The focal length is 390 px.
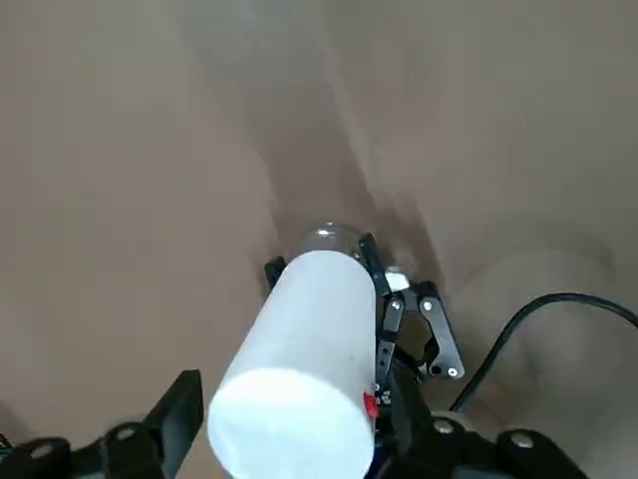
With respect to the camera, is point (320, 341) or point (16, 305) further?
point (16, 305)

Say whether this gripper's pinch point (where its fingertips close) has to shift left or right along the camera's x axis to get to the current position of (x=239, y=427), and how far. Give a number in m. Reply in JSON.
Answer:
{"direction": "left", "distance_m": 0.018}

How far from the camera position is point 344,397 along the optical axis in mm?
123

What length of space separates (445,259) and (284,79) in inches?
6.77

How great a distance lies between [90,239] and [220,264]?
108 mm

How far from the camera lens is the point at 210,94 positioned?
10.43 inches

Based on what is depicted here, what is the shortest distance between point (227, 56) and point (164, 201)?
114 millimetres

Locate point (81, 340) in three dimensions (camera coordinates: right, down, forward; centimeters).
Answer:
(-21.2, 8.8, 34.0)

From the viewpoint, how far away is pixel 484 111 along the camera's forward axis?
0.253 m

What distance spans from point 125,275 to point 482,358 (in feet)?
0.982

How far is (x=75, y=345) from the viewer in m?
0.342

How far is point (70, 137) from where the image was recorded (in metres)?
0.284

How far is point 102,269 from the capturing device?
0.316 metres

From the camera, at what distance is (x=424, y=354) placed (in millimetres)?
281

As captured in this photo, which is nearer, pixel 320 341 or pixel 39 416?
pixel 320 341

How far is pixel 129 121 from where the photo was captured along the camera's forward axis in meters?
0.276

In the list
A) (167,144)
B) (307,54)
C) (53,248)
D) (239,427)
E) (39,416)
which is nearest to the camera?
(239,427)

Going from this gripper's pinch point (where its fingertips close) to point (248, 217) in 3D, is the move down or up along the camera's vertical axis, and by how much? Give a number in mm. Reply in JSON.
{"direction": "up", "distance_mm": 73}

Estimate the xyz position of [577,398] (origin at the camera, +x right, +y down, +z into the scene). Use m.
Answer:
(0.212, 0.130, 0.315)

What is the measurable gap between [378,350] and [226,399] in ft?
0.461

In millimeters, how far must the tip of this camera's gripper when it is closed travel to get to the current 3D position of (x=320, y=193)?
153

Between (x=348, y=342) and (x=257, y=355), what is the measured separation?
0.118 ft

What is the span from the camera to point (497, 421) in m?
0.328

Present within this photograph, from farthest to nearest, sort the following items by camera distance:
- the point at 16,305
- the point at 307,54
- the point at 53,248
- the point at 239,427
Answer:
the point at 16,305
the point at 53,248
the point at 307,54
the point at 239,427

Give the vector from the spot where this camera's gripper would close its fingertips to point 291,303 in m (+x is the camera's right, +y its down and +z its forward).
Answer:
(-0.004, -0.028, 0.011)

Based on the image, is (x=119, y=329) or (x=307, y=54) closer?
(x=307, y=54)

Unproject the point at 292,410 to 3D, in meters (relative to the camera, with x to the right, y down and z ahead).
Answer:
(-0.009, 0.055, 0.125)
